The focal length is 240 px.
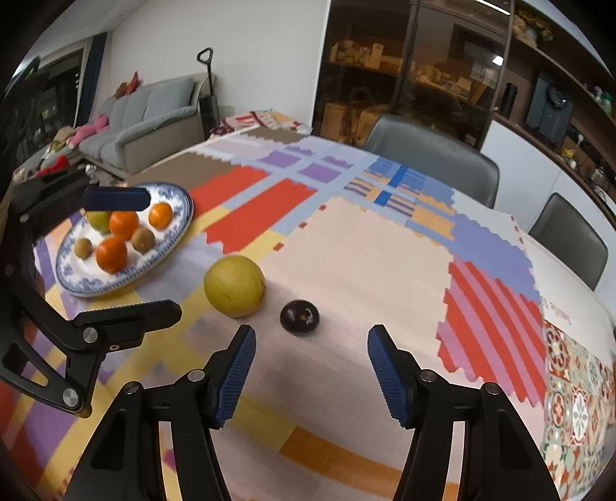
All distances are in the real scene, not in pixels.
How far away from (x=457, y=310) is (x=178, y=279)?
0.291 metres

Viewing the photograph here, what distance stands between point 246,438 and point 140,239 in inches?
8.41

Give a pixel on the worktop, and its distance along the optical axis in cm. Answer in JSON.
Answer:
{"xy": [366, 251], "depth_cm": 26.5}

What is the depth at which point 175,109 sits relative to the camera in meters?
1.484

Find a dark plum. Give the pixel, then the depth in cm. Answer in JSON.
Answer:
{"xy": [299, 317], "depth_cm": 17.0}

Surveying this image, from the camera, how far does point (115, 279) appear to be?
0.177m

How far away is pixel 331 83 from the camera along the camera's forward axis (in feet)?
3.143

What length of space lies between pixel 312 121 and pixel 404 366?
130.2 centimetres

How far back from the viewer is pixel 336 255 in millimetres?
254

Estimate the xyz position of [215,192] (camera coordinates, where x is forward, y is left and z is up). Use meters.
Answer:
(0.315, 0.140, 0.106)

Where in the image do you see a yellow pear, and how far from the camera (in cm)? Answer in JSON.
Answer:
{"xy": [235, 286], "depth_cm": 16.2}

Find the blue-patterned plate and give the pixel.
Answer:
(77, 287)

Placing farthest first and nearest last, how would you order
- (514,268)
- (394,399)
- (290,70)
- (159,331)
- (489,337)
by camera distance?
(290,70), (514,268), (489,337), (159,331), (394,399)

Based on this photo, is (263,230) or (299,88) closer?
(263,230)

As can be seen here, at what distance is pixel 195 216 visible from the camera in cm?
27.3

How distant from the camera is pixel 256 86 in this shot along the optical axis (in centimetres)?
136.0

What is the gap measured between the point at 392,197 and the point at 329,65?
40.07 inches

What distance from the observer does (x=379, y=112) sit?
99.8cm

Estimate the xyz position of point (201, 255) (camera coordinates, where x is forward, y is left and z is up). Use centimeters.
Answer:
(22.9, 11.5, 1.0)

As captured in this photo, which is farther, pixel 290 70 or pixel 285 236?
pixel 290 70

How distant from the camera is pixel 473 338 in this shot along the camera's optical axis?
0.197 metres
